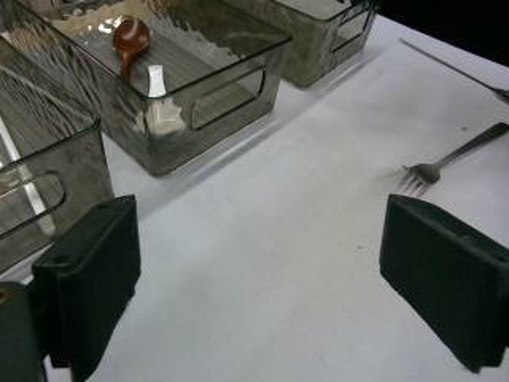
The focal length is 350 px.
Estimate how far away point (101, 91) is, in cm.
26.7
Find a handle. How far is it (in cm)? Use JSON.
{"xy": [500, 129], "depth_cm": 36.7}
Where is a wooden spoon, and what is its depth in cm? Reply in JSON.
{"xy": [131, 34], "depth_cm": 37.7}
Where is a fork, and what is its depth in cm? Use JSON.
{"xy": [423, 171], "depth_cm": 31.3}
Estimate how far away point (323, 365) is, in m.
0.200
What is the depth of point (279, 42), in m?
0.305
